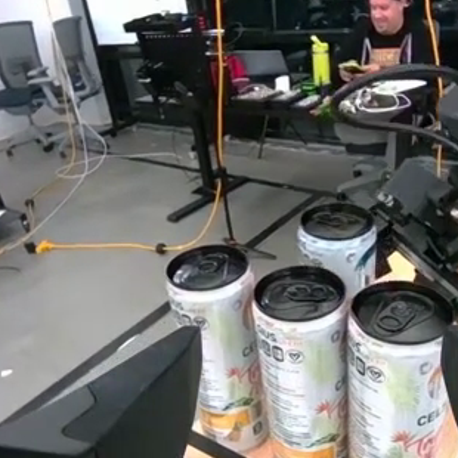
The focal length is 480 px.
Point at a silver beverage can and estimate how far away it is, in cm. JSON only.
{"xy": [337, 225], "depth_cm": 35.2}
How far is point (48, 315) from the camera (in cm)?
228.0
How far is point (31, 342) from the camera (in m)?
2.114
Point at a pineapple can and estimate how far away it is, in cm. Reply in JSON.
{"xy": [399, 313], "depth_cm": 25.3}
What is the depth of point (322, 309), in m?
0.263
